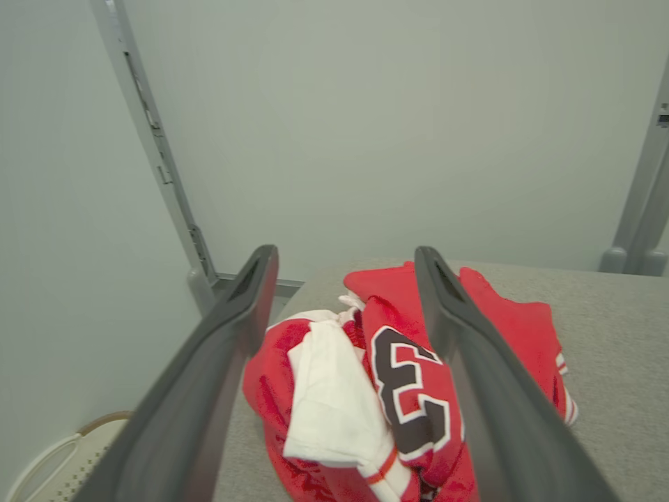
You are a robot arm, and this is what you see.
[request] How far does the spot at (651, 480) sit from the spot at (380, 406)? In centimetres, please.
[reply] 18.4 centimetres
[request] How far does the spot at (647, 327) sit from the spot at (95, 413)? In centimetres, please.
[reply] 77.1 centimetres
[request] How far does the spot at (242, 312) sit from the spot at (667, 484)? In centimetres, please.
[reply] 28.6 centimetres
